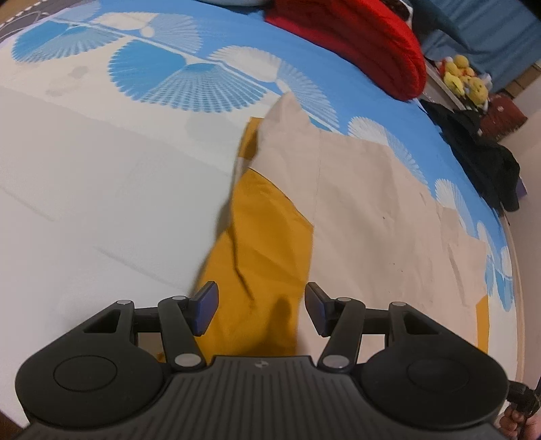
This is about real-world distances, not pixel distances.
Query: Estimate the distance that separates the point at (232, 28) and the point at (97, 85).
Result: 37.5 cm
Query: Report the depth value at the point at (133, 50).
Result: 30.5 cm
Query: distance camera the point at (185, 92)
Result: 31.3 cm
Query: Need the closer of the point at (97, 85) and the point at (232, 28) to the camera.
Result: the point at (97, 85)
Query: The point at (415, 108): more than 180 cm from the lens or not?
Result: nope
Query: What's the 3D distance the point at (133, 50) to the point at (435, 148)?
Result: 88.7 cm
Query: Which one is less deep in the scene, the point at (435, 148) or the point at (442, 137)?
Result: the point at (435, 148)
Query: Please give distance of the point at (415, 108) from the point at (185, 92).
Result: 86.4 cm
